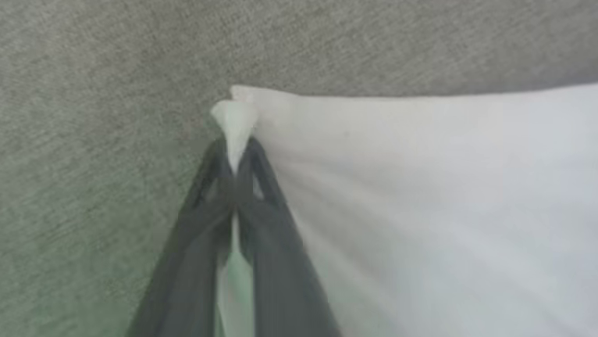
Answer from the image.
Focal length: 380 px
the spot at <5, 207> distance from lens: 3.4 inches
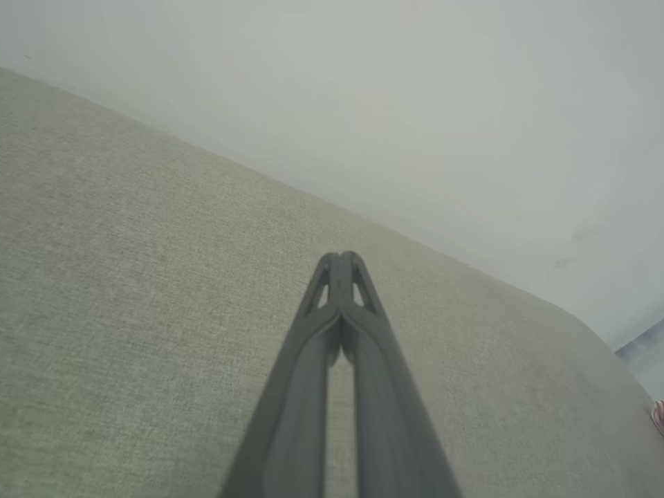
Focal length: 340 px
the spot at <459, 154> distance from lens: 24.3 inches
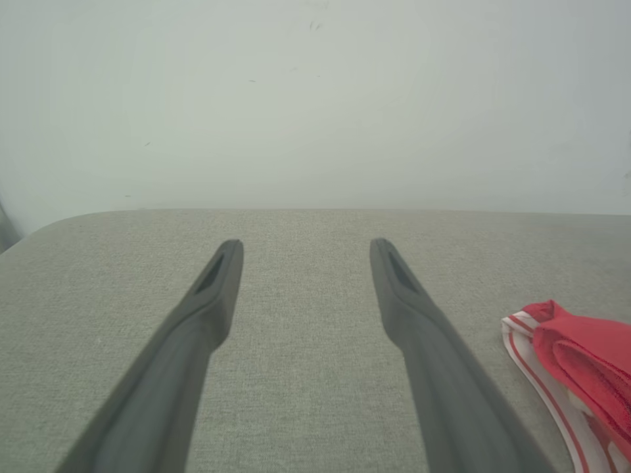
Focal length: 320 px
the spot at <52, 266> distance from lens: 13.5 inches
